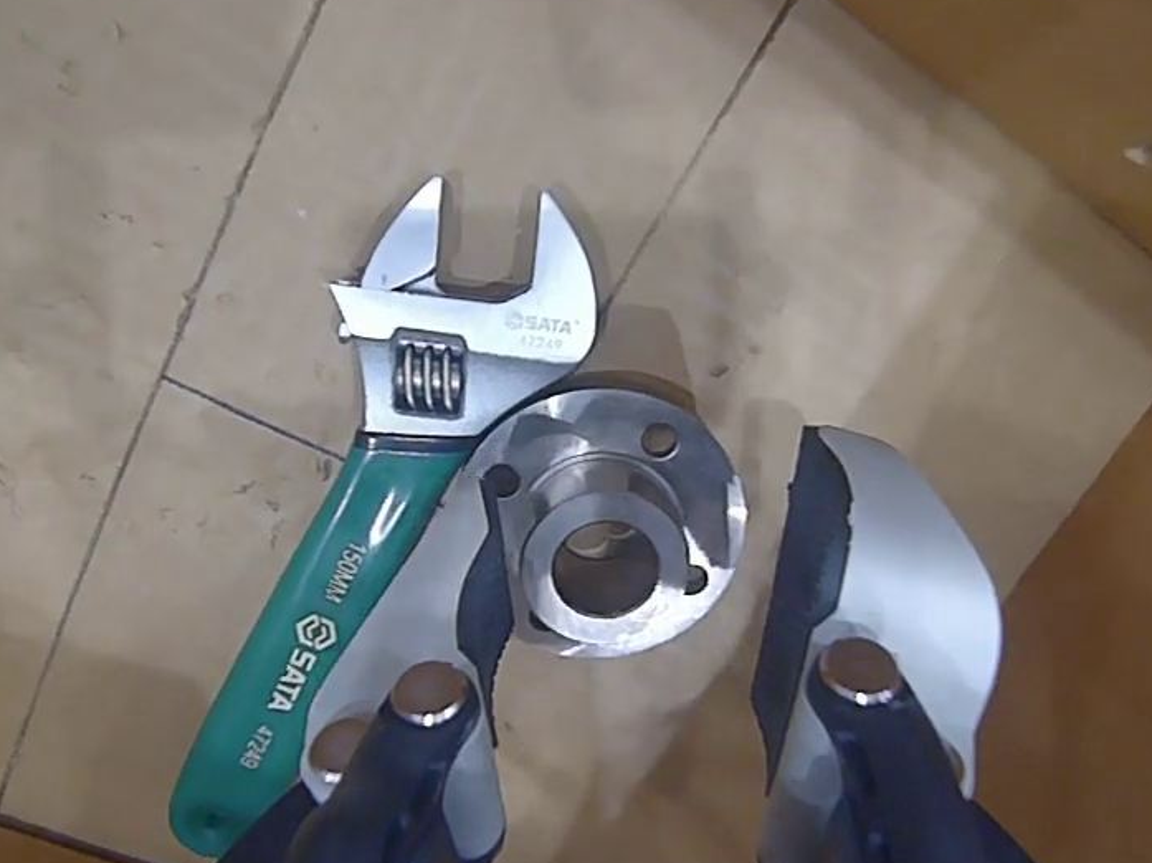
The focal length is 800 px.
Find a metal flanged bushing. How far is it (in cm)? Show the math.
Pixel: (620, 496)
Opposite edges: (584, 385), (651, 645)
Size in pixels = √((651 − 584)² + (645 − 385)²) = 268 px
Actual size ≈ 4.7 cm
Depth = focal length × actual size ÷ size in pixels = 800 × 4.7 ÷ 268 = 14.0 cm
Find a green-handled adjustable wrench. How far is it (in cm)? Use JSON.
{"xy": [443, 364], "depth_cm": 13.2}
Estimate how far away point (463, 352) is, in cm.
13.2
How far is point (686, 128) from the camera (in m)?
0.13
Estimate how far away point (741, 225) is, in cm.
13.7
